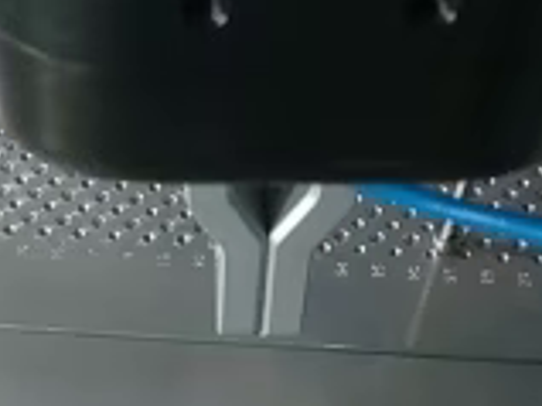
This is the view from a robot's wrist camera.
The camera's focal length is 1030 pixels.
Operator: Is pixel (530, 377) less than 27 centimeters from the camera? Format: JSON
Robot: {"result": false}
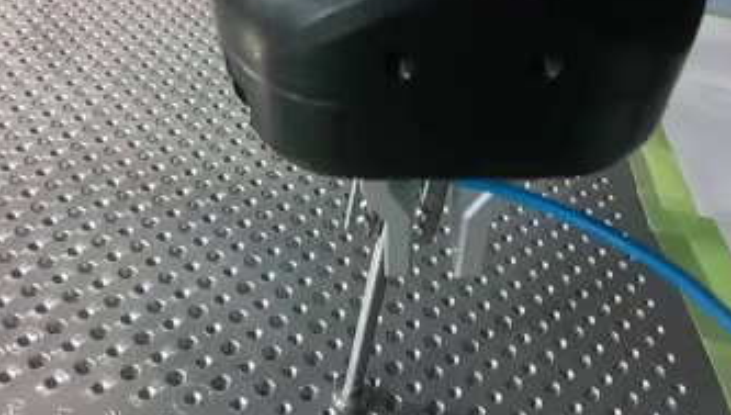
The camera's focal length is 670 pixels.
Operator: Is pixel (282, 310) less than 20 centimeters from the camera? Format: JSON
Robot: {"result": false}
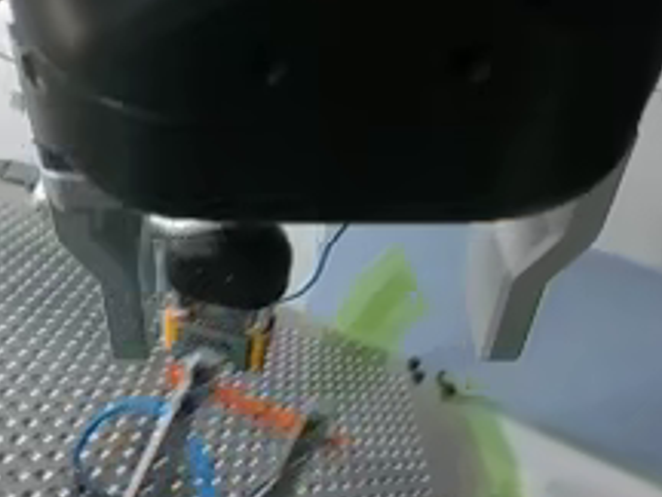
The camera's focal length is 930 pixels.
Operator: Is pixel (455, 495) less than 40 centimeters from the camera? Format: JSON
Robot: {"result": false}
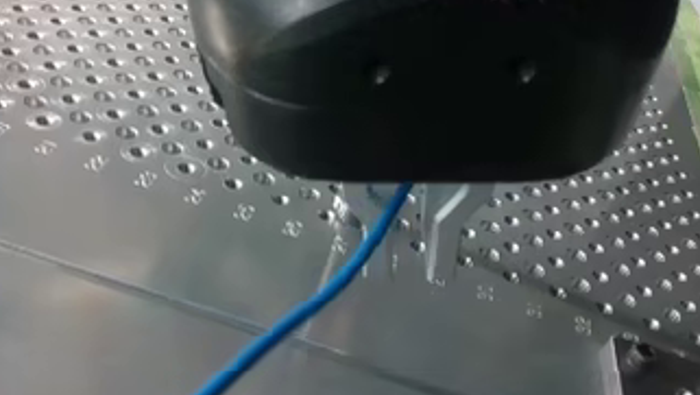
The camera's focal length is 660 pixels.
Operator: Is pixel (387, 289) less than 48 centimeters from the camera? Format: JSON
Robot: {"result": true}
